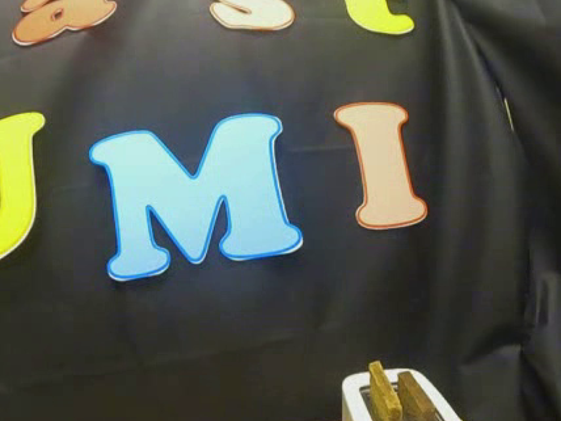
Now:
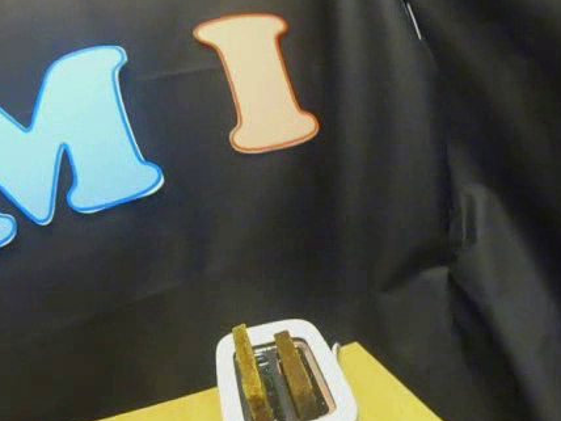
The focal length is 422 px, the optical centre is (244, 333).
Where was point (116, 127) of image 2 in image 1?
[269, 190]
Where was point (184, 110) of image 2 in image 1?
[321, 181]
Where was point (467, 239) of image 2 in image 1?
[539, 321]
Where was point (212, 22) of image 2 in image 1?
[350, 106]
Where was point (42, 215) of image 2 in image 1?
[196, 255]
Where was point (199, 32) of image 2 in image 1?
[339, 113]
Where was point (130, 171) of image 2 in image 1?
[276, 230]
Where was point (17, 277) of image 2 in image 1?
[161, 305]
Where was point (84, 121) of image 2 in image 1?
[243, 179]
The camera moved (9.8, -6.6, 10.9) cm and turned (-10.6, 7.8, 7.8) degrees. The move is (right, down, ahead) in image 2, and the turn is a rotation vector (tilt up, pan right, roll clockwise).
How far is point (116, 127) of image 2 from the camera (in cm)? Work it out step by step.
Match in image 1: (269, 190)
Lens distortion: too large to triangulate
Estimated depth ≈ 57.1 cm
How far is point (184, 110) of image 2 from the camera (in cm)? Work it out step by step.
Match in image 1: (321, 181)
Lens distortion: too large to triangulate
Estimated depth ≈ 60.4 cm
